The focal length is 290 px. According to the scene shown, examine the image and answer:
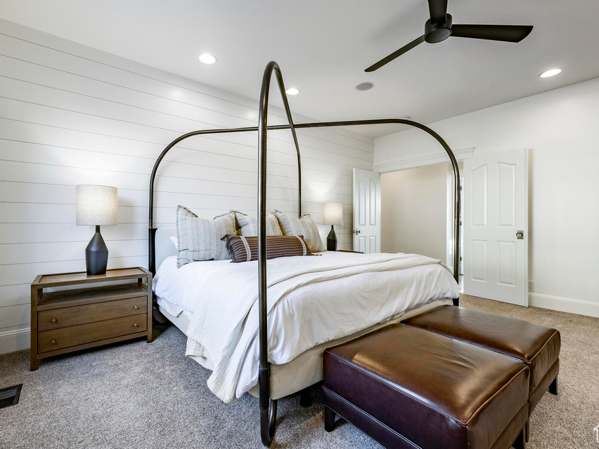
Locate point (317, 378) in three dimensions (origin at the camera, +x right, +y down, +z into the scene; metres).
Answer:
(0.09, 0.82, 1.55)

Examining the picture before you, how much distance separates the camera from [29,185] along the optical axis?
7.50 feet

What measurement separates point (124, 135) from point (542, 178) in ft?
16.1

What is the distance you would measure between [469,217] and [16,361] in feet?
17.2

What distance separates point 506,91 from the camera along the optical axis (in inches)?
147

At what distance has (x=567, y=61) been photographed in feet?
10.0

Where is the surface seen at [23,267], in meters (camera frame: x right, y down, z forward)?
(-2.27, 0.36, 2.27)

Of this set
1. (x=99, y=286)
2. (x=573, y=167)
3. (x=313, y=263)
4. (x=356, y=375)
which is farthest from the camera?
(x=573, y=167)

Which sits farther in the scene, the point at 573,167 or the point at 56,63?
the point at 573,167

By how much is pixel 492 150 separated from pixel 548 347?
3.38 metres

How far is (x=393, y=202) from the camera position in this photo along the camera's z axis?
6.74 metres

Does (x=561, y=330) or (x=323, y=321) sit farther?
(x=561, y=330)

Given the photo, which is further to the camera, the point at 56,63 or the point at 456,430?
the point at 56,63

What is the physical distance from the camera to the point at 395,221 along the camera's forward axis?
6676 mm

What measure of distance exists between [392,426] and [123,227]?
2.76 m

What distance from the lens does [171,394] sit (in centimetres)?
170

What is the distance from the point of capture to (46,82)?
2376 millimetres

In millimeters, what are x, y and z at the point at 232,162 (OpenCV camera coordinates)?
(-845, -773, 3578)

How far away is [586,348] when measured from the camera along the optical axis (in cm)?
254

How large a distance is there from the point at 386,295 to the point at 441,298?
88 centimetres

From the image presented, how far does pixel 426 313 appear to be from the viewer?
205 cm

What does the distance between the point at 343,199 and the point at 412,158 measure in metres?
1.35

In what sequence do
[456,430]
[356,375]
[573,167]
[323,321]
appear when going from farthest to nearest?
1. [573,167]
2. [323,321]
3. [356,375]
4. [456,430]
